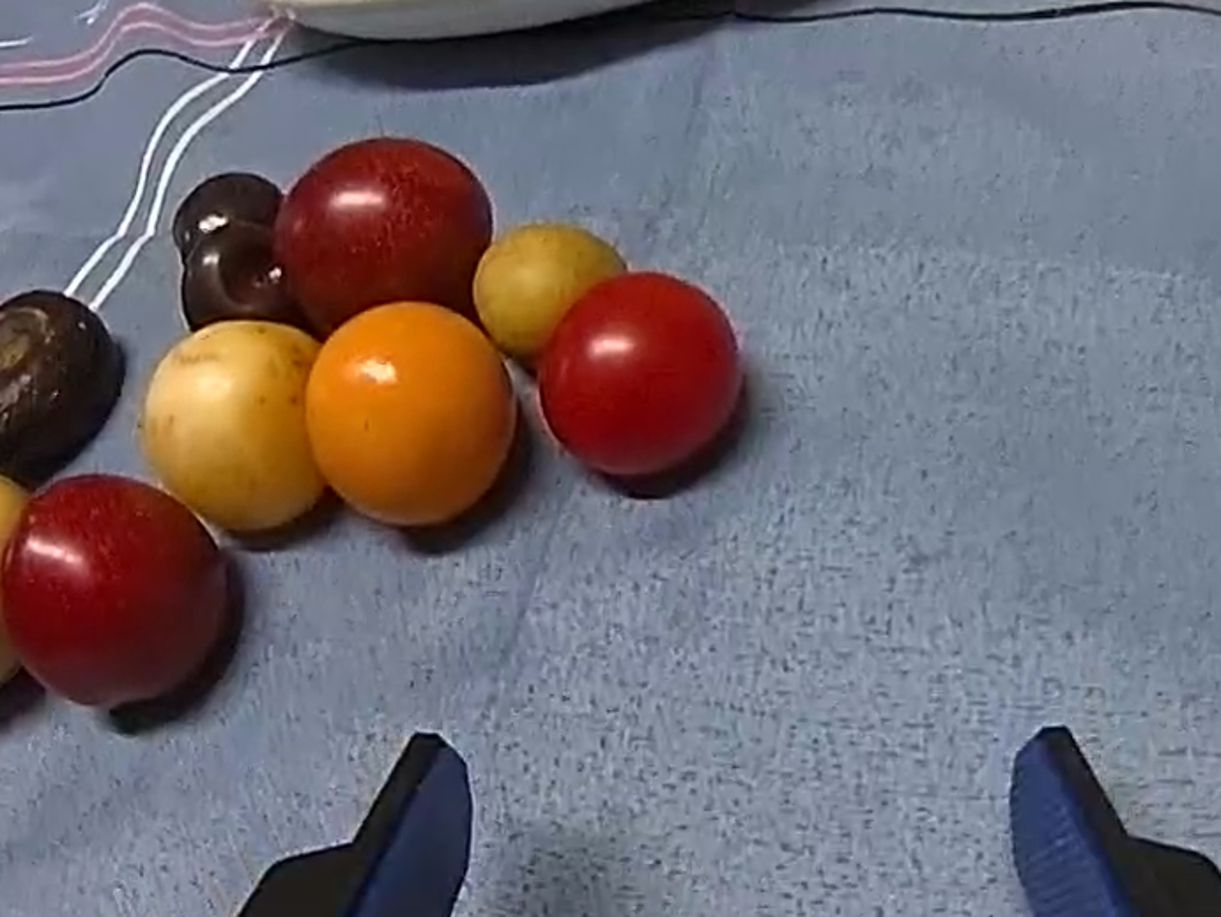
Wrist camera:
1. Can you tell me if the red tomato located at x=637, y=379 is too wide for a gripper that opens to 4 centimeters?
No.
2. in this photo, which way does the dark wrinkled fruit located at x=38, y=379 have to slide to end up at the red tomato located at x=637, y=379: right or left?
right
